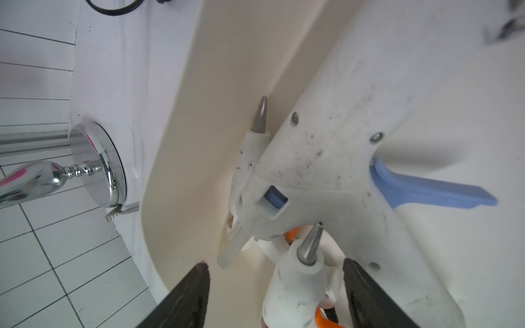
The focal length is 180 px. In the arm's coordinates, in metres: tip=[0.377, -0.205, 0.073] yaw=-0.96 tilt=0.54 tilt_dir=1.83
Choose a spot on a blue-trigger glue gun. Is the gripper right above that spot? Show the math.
Blue-trigger glue gun: pixel (327, 170)
Going straight down, the gripper lands at: (306, 212)
Gap right in the picture ≈ 0.024 m
Gap up in the picture ≈ 0.052 m
Picture right, in the arm's axes = (cos(yaw), sin(yaw)) = (cos(-0.96), sin(-0.96)) = (0.574, -0.819)
Picture up, in the arm's axes = (-sin(yaw), cos(yaw)) = (0.819, 0.574)
Move = gap right × picture right + gap up × picture up = 0.024 × (0.574, -0.819) + 0.052 × (0.819, 0.574) = (0.056, 0.010) m
Goal = tip + move = (0.377, -0.205) + (0.056, 0.010) = (0.433, -0.195) m
Distance to move = √(0.056² + 0.010²) = 0.057 m
Lined up (within 0.02 m)? 0.057 ≥ 0.02, so no
